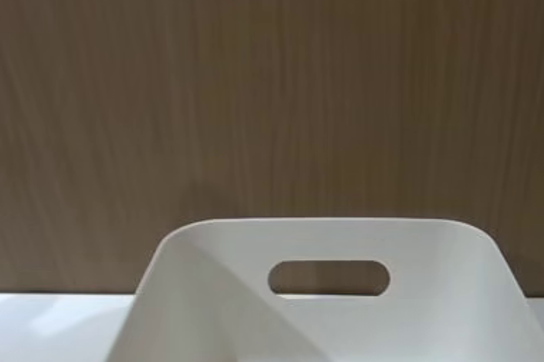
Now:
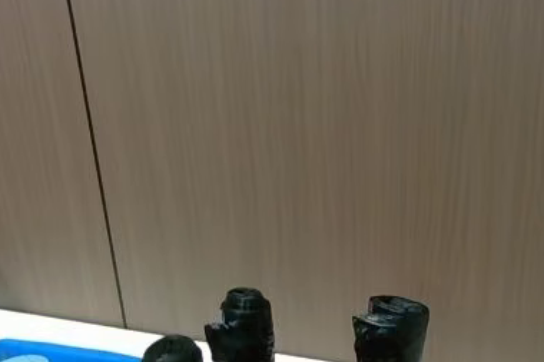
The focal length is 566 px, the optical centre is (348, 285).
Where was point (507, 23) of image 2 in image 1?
out of view
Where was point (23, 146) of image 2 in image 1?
out of view
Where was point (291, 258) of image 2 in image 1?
out of view
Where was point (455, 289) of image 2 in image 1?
[32, 171]
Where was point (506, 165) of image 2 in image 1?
out of view
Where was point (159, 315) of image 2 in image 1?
out of view
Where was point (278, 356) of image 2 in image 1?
out of view
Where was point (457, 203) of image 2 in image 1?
out of view
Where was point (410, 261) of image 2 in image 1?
out of view
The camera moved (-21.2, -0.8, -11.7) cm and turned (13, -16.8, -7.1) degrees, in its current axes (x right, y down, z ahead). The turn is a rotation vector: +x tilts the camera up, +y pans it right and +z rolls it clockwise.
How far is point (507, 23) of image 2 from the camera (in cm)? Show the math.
Same point in image 1: out of view, so can't triangulate
Depth ≈ 49.5 cm
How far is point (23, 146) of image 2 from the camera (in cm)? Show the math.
Same point in image 1: out of view, so can't triangulate
Depth ≈ 70.7 cm
